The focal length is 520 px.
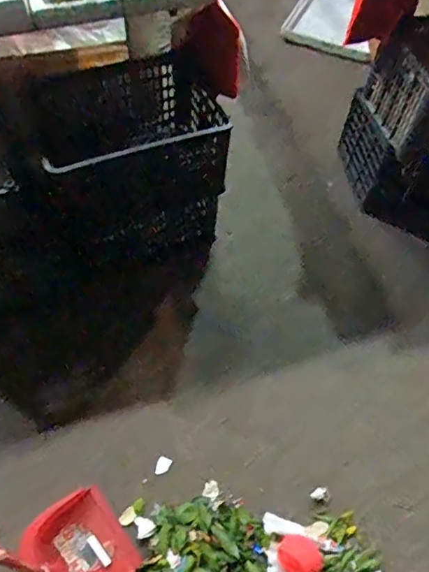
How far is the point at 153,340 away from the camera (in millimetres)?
1612

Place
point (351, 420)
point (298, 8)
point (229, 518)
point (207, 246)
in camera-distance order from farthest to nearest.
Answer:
point (298, 8) > point (207, 246) > point (351, 420) > point (229, 518)

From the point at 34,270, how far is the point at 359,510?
108.0cm

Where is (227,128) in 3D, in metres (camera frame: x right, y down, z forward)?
(0.034, -0.410, 1.351)

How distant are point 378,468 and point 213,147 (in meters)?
1.002

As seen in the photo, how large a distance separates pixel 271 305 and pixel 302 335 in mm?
138

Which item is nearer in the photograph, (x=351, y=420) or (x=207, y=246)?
(x=351, y=420)

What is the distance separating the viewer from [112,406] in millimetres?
1481

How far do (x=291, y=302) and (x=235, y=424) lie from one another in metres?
0.424

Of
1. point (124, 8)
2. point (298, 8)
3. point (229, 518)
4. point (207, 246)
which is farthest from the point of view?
point (298, 8)

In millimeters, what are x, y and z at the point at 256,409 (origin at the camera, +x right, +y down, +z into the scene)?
(121, 359, 1504)

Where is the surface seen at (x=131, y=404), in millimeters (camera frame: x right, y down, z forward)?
(-240, 340, 1498)

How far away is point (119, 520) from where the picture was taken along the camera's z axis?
1.342 meters

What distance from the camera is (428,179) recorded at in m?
1.708

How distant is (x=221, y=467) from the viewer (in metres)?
1.419

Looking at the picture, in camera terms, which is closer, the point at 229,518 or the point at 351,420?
the point at 229,518

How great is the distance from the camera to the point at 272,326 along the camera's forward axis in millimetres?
1635

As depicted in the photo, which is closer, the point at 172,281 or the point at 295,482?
the point at 295,482

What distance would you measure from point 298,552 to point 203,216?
0.964 metres

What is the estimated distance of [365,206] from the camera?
70.03 inches

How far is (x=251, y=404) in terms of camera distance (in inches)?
59.54

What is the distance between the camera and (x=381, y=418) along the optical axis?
1.514 meters

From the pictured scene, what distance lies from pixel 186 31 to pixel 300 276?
0.797 meters
